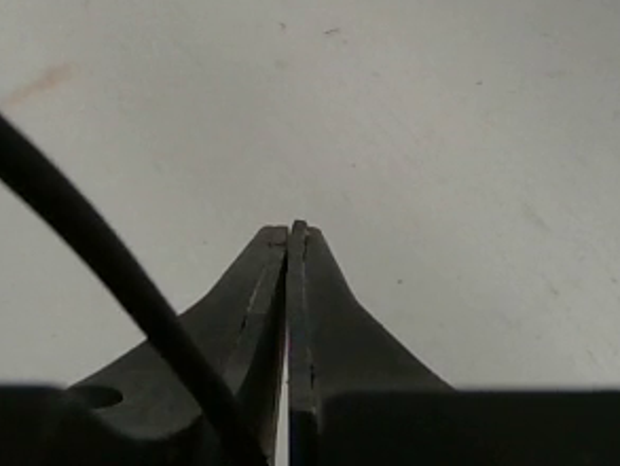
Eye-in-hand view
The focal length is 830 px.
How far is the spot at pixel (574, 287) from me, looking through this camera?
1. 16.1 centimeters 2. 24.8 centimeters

2

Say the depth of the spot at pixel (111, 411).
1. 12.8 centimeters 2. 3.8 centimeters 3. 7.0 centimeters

3

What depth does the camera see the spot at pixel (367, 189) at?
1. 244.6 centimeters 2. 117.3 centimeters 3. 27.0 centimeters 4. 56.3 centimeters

3

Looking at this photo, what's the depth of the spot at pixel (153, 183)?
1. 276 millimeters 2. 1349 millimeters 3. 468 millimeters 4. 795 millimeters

1

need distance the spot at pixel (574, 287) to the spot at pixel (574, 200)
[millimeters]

31 millimeters

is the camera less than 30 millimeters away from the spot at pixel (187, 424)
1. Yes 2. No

2

